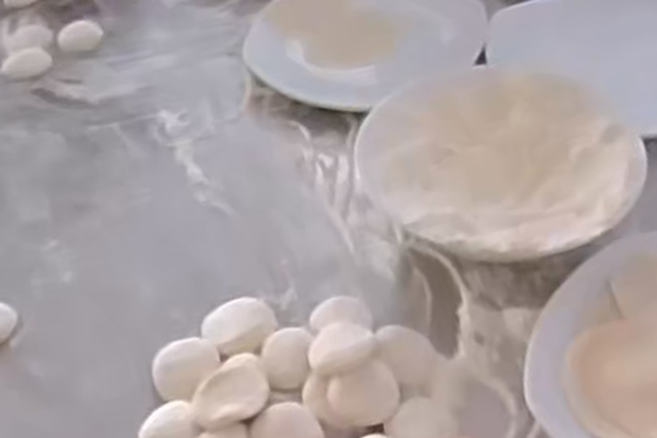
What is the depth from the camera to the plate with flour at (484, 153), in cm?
60.4
